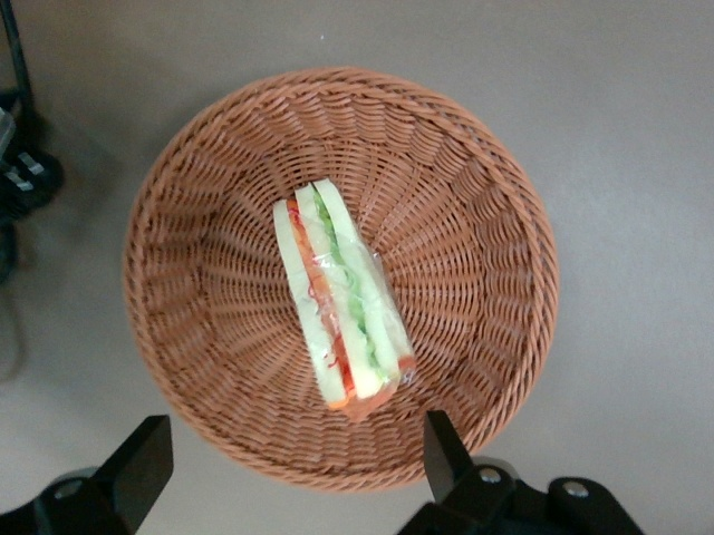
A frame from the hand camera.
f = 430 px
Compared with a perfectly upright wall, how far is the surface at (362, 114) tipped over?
30 degrees
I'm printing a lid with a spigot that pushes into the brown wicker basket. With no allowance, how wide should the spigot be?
27.1 cm
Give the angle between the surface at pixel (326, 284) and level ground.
45 degrees
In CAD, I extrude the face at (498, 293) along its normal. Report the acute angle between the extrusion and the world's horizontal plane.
27 degrees
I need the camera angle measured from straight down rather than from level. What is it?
13 degrees
